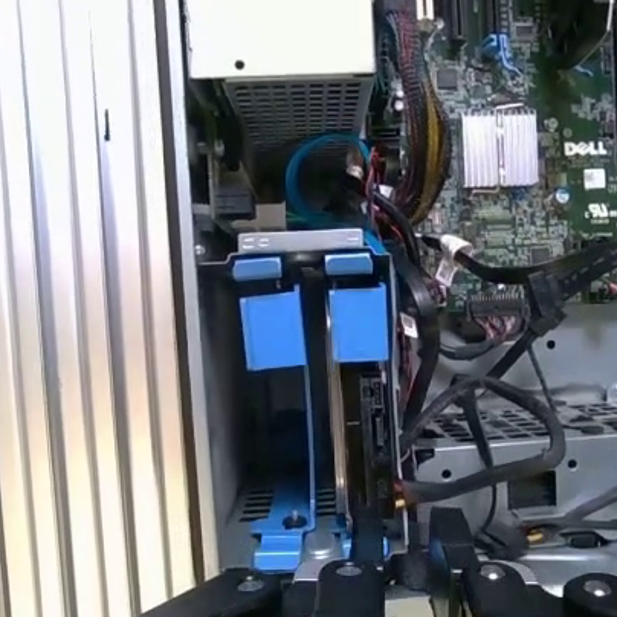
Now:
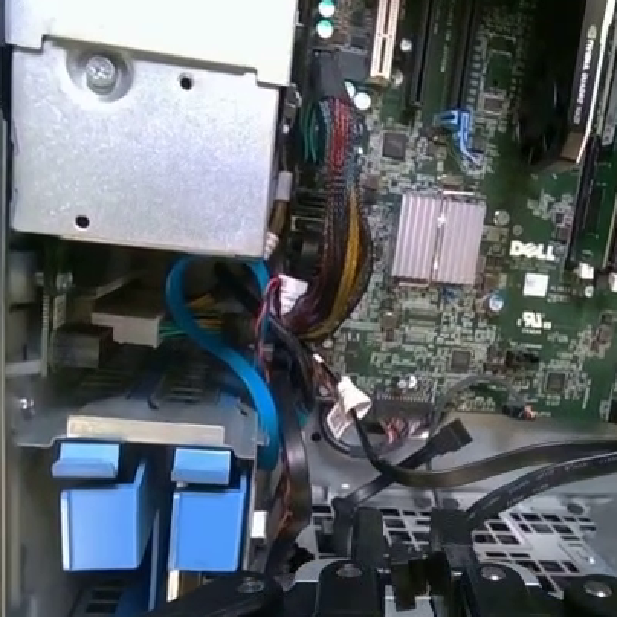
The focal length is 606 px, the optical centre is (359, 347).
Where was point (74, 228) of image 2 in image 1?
[233, 71]
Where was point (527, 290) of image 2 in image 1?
[588, 185]
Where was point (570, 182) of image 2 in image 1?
[605, 83]
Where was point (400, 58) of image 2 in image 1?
[439, 5]
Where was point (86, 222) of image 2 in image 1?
[242, 65]
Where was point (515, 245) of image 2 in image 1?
[568, 146]
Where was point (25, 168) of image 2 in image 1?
[196, 32]
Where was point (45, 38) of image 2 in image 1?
out of view
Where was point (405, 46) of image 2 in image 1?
out of view
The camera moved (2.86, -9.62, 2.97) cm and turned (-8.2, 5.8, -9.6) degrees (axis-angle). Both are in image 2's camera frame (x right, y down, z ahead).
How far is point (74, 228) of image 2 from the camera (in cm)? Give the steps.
In image 1: (233, 71)
Lens distortion: small
With the camera's turn undone = (233, 71) rotated by (8.2, -5.8, 9.6) degrees = (215, -75)
Shift in y = -75 - 228 = -303 px
Pixels from centre = -75 - 347 = -422 px
Depth = (focal length × move down - pixels from centre × move ahead) / shift = (606 × (-9.62) - (-422) × 2.97) / (-303) = (-5829.72 - (-1253.34)) / (-303) = -4576.38 / (-303) = 15.1 cm
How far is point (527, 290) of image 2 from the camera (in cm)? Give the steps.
In image 1: (588, 185)
Lens distortion: small
With the camera's turn undone = (588, 185) rotated by (8.2, -5.8, 9.6) degrees = (560, 132)
Shift in y = 132 - 290 = -158 px
Pixels from centre = 132 - 347 = -215 px
Depth = (focal length × move down - pixels from centre × move ahead) / shift = (606 × (-9.62) - (-215) × 2.97) / (-158) = (-5829.72 - (-638.55)) / (-158) = -5191.17 / (-158) = 32.9 cm
